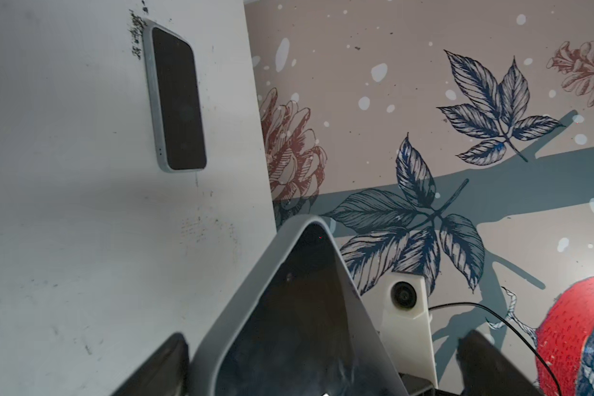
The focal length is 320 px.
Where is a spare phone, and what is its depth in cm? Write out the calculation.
Position in the image: (179, 105)
Opposite edges: (164, 27), (184, 171)
Apparent size = sqrt((184 - 164)^2 + (171 - 27)^2) = 145 px
Actual size ≈ 15.3 cm
Depth = focal length * actual size / apparent size = 320 * 15.3 / 145 = 33.8 cm
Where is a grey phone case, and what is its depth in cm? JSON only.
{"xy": [243, 312], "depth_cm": 8.7}
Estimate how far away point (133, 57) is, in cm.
32.7
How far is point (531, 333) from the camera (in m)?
0.555
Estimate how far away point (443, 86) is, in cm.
58.7
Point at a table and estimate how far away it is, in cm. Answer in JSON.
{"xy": [14, 228], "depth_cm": 20.6}
